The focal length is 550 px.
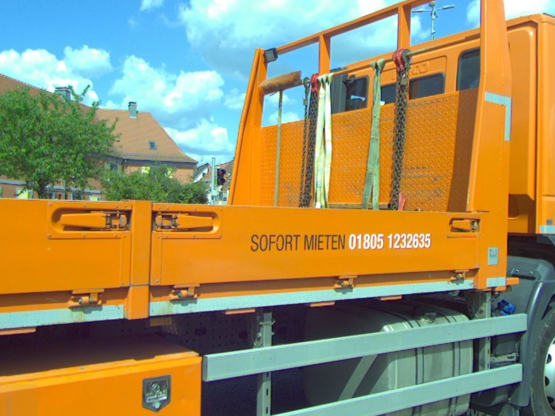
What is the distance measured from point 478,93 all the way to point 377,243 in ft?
4.13

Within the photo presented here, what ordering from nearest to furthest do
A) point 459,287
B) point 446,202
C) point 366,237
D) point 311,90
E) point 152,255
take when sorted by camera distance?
point 152,255
point 366,237
point 459,287
point 446,202
point 311,90

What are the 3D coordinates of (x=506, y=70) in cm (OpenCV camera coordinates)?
(156, -91, 413)

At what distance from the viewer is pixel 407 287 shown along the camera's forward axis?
306 cm

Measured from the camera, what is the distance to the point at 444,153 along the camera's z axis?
383cm

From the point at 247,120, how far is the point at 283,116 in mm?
405

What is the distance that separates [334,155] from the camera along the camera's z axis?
4.61 m

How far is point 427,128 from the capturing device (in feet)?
12.9

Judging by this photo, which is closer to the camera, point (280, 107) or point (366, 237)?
point (366, 237)

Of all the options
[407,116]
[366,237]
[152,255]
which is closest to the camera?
[152,255]

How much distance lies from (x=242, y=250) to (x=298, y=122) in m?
2.77

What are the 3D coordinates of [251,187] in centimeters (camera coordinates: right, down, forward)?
(-26, -19, 541)

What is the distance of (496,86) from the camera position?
4.26 metres

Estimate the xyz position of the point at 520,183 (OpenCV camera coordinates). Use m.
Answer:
(1.63, -0.16, 4.08)

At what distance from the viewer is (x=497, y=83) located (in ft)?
13.6

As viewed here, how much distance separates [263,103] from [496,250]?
2361 millimetres

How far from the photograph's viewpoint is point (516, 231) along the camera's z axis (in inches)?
166

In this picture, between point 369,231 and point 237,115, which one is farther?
point 237,115

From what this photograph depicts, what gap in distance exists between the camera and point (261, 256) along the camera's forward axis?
7.73 ft

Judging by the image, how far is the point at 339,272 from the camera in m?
2.64

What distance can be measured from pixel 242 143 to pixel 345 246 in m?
2.85

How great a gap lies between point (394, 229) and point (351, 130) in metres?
1.73

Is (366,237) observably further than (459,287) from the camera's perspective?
No
